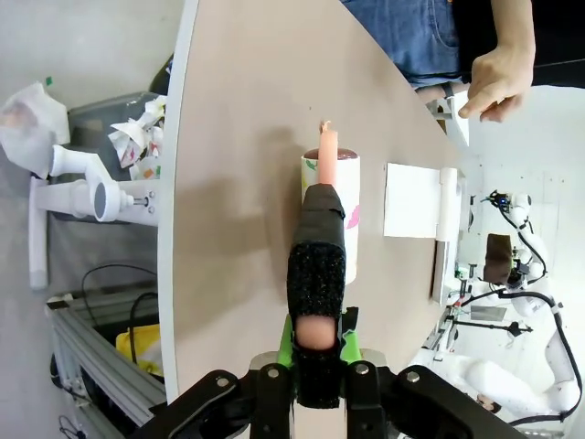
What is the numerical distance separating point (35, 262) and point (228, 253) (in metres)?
0.849

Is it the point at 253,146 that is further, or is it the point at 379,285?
the point at 379,285

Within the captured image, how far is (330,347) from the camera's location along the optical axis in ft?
0.342

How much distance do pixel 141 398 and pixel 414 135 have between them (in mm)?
634

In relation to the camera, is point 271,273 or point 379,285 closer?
point 271,273

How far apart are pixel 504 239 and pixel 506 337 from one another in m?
3.029

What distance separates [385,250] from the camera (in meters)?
0.463

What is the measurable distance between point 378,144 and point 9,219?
2.980ft

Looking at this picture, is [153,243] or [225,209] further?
[153,243]

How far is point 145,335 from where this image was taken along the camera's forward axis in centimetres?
87.8

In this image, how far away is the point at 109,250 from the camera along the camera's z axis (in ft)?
3.098

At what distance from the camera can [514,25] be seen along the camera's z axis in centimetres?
30.0

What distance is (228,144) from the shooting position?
0.661 feet

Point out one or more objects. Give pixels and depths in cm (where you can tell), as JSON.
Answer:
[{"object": "roller", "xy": [332, 196]}, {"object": "tabletop", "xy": [238, 183], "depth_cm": 21.2}]

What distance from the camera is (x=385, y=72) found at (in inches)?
16.76

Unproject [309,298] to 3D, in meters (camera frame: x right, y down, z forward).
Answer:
(0.005, 0.023, 0.099)

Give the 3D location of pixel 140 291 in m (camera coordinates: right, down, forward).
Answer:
(-0.524, 0.230, 1.046)

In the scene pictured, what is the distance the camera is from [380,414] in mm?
79
